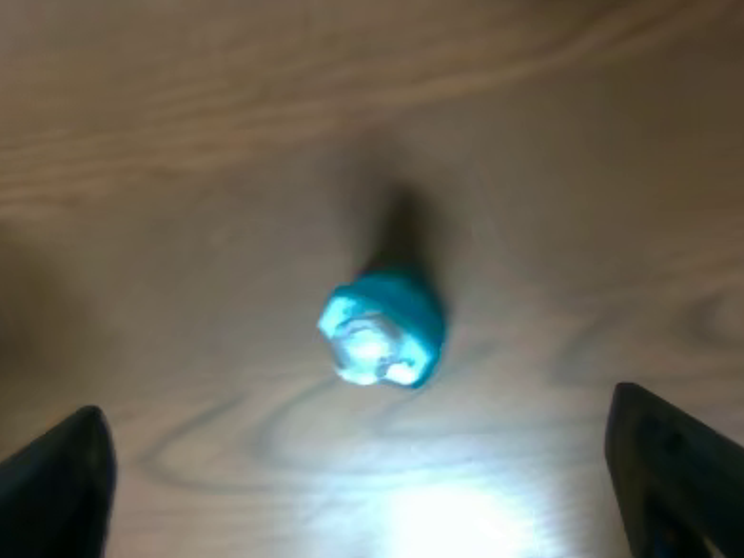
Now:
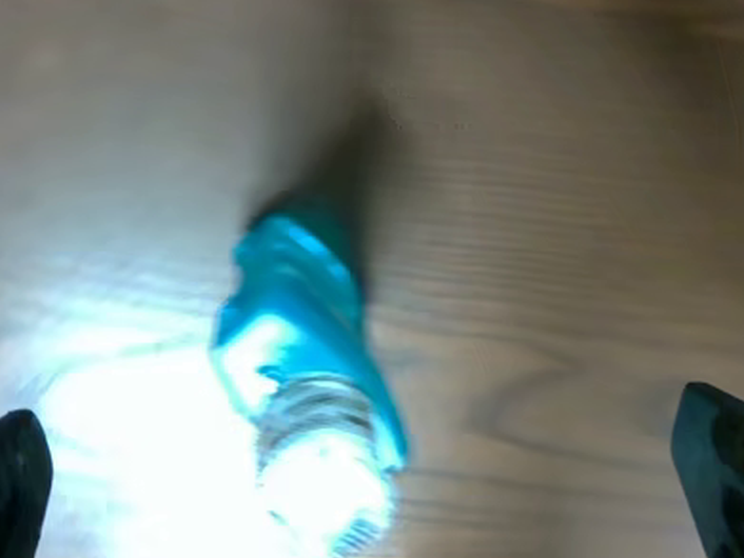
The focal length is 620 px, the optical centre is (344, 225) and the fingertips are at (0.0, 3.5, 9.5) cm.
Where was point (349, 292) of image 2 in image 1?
[423, 314]
